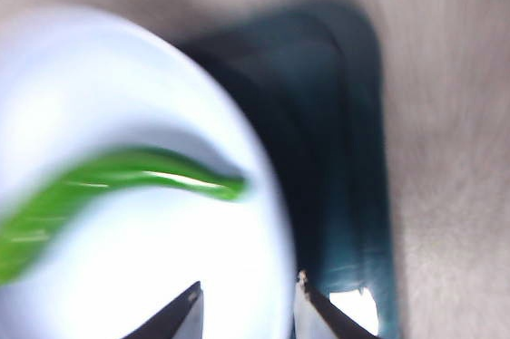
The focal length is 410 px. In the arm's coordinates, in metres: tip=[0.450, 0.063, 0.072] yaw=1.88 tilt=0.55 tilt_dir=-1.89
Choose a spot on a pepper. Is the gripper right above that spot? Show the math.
Pepper: at (16, 238)
Going straight down, the gripper lands at: (293, 286)
Error right in the image ≈ -0.139 m
Error up in the image ≈ 0.010 m
Image right, in the arm's axes = (cos(yaw), sin(yaw)) = (cos(1.88), sin(1.88)) = (-0.304, 0.953)
Image up, in the arm's axes = (-sin(yaw), cos(yaw)) = (-0.953, -0.304)
Move = error right × image right + error up × image up = -0.139 × (-0.304, 0.953) + 0.010 × (-0.953, -0.304) = (0.033, -0.136) m
New position = tip + move = (0.450, 0.063) + (0.033, -0.136) = (0.483, -0.073) m
Distance to move = √(0.033² + (-0.136)²) = 0.140 m
Lined up (within 0.02 m)? 0.140 ≥ 0.02, so no
